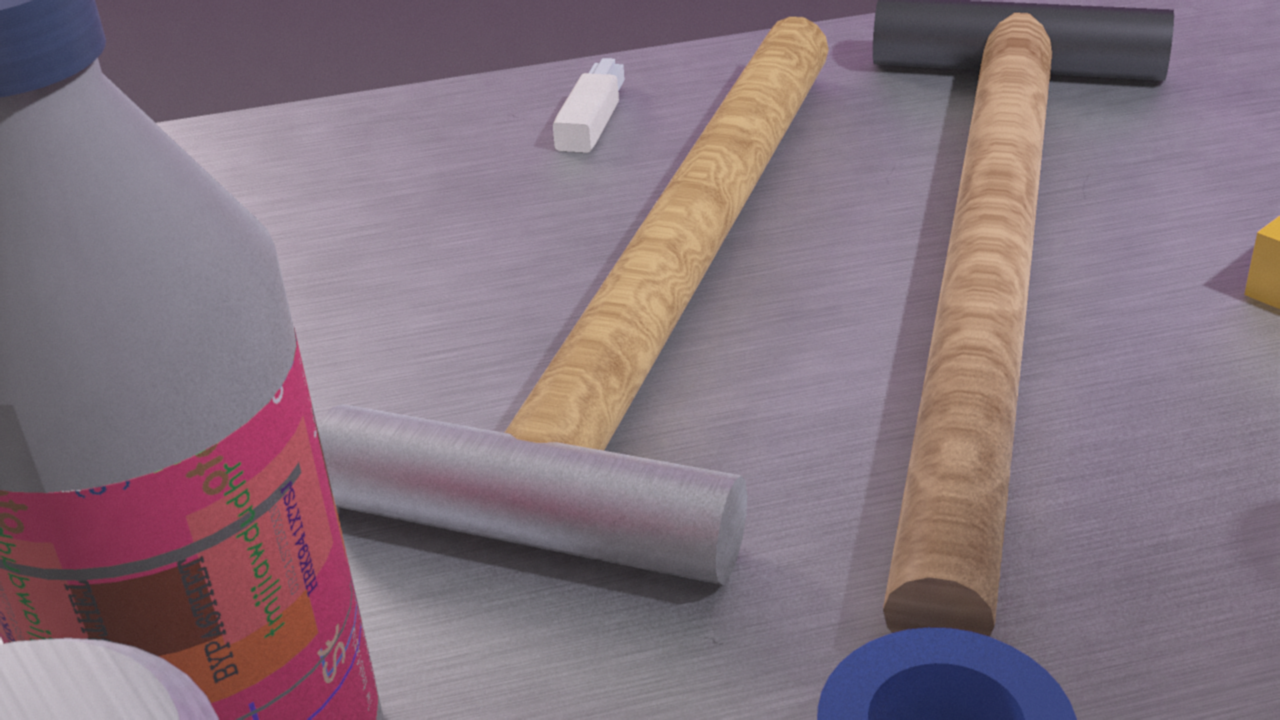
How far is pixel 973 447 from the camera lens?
1.228 ft

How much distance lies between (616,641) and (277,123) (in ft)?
1.031

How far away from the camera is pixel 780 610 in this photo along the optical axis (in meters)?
0.368

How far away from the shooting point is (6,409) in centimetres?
23.8

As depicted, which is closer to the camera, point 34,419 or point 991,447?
point 34,419

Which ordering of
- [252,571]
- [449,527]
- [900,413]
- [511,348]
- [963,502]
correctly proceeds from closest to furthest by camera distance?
[252,571] → [963,502] → [449,527] → [900,413] → [511,348]

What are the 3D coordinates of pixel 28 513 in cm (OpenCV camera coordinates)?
(-10.0, 2.5, 25.1)

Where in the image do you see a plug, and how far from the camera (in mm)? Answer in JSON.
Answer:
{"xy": [588, 107], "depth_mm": 566}

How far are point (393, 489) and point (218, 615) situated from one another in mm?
116

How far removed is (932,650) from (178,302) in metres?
0.176

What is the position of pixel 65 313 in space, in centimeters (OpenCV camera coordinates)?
(-8.9, -0.7, 23.6)

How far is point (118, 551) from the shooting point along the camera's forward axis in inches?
10.09

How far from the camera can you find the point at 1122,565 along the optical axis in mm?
374

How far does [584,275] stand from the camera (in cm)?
49.5

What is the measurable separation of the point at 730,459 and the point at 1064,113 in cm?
23.3

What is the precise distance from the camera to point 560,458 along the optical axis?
37.8 cm

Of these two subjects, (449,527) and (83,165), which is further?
(449,527)

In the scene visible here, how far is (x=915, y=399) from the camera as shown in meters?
0.432
